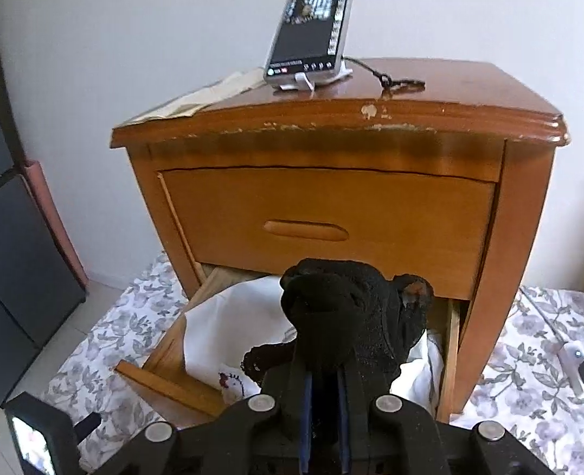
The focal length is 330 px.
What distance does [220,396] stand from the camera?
0.40m

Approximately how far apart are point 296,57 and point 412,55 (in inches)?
13.87

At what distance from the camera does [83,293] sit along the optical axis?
1.58m

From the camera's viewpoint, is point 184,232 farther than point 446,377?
Yes

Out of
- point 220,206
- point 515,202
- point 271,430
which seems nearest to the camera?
point 271,430

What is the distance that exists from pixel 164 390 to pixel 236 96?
1.049ft

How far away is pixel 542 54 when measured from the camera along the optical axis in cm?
40.3

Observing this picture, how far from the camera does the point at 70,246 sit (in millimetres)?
1550

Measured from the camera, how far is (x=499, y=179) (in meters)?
0.24

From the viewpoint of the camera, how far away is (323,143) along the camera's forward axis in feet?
0.97

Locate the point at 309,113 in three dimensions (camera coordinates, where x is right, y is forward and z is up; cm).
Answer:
(1.3, 25.6, 10.0)

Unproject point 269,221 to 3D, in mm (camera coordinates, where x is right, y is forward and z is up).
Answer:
(-26, 386, 18)

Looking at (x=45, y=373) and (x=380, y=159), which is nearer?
(x=380, y=159)

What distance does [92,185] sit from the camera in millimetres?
1167

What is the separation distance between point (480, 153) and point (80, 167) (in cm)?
137.1

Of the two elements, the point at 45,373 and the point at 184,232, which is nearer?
the point at 184,232

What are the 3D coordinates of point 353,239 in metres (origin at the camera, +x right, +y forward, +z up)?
(0.066, 0.349, -0.002)

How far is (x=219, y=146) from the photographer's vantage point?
13.42 inches

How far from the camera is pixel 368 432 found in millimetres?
66

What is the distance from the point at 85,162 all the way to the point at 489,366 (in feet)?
4.68

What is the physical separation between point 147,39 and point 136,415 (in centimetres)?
89.1

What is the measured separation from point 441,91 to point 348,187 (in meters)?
0.13

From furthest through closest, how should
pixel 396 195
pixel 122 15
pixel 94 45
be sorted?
pixel 94 45
pixel 122 15
pixel 396 195
